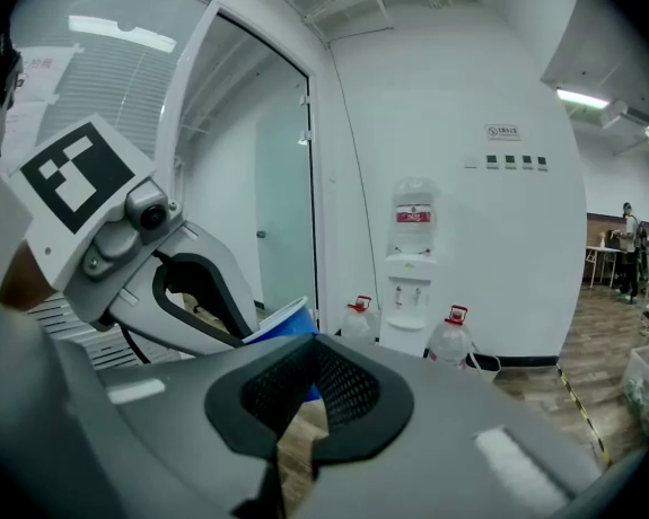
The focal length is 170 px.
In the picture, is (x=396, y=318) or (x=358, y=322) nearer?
(x=396, y=318)

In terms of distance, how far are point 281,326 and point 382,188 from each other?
1.30m

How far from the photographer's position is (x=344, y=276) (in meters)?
1.47

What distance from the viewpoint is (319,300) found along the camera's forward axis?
51.70 inches

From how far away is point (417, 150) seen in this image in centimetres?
100.6

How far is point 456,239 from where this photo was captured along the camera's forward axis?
38.86 inches

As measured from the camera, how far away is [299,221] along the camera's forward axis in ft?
4.26

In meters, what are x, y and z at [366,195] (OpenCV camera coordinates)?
(0.327, -0.492, 1.256)

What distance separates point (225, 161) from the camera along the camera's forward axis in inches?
84.67

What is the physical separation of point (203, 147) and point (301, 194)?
126.64 inches

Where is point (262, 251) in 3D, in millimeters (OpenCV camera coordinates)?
(-669, -89, 1766)

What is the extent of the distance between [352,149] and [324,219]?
642 mm

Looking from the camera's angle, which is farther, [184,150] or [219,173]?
[184,150]

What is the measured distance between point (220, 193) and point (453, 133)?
9.525 feet

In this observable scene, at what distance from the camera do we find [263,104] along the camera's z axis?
1.51 meters

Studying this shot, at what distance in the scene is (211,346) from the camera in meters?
0.09

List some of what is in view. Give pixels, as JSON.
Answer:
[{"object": "white water dispenser", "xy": [413, 254]}, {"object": "frosted glass door", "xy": [284, 204]}]
